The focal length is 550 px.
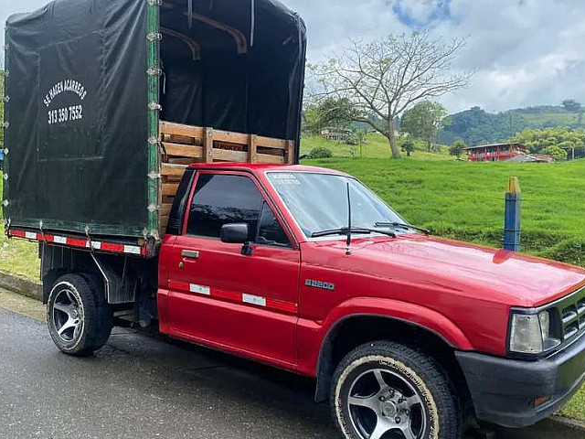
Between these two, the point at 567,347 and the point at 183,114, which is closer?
the point at 567,347

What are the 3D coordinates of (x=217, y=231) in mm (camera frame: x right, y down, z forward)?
(-584, 95, 4269)

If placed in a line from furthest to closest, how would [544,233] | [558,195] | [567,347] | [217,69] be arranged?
[558,195]
[544,233]
[217,69]
[567,347]

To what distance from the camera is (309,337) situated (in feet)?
11.8

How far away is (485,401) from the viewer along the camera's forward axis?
2993 mm

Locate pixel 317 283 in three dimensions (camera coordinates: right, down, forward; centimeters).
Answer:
(16, 41, 357)

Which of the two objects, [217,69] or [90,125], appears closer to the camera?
[90,125]

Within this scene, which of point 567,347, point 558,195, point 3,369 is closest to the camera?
point 567,347

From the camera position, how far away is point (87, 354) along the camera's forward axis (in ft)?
17.2

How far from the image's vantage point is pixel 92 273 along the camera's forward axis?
539 cm

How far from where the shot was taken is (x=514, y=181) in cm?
555

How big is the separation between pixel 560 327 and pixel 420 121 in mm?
36159

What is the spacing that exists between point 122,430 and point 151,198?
181 centimetres

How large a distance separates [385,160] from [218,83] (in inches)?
701

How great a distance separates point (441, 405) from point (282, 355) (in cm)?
113

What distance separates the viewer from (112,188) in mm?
4824

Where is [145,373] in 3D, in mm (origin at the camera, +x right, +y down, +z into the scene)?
(-1305, 1369, 4891)

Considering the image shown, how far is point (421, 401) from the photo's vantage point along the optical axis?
3144 mm

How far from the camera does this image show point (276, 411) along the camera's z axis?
4.19 metres

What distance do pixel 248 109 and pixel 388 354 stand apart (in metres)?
3.83

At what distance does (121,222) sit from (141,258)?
0.39 m

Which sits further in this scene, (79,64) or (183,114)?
(183,114)

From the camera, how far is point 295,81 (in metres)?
6.16
